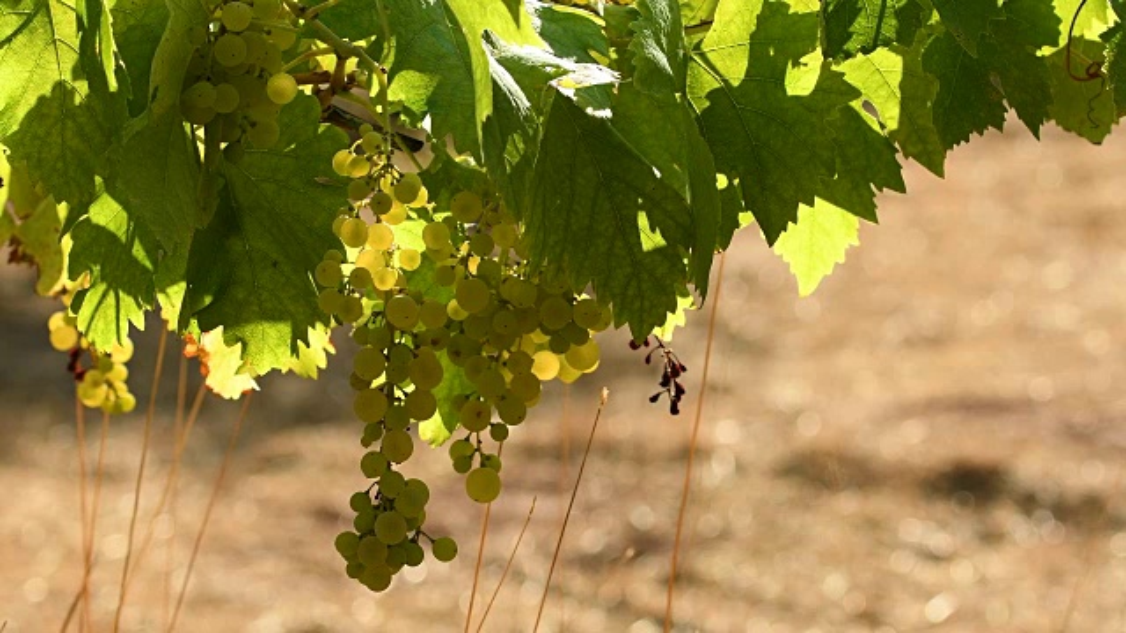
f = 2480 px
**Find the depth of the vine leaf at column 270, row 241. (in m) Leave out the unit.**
1.145

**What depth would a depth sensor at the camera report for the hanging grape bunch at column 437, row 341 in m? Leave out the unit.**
1.168

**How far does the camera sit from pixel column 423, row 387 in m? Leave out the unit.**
1.154

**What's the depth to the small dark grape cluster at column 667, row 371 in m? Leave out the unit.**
1.263

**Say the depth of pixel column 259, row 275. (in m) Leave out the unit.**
1.141

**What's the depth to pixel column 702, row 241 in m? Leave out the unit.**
1.083

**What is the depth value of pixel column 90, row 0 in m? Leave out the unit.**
1.039

